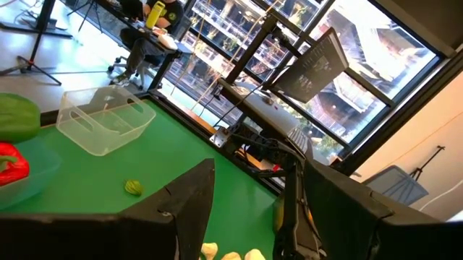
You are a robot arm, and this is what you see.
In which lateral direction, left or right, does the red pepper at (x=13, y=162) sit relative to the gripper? left
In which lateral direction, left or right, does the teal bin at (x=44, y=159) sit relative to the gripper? left
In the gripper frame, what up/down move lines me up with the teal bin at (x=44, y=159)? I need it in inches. down 4 inches
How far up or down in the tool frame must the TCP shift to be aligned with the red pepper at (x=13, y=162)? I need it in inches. down 4 inches
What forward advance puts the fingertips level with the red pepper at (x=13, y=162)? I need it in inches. 7 inches
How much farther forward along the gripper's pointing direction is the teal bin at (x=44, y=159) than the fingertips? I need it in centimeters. 23 centimeters
